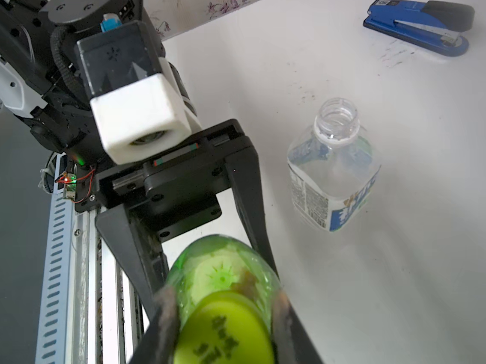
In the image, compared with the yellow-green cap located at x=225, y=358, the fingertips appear higher.
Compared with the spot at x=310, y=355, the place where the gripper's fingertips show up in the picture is higher.
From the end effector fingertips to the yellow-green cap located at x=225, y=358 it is 2 centimeters.
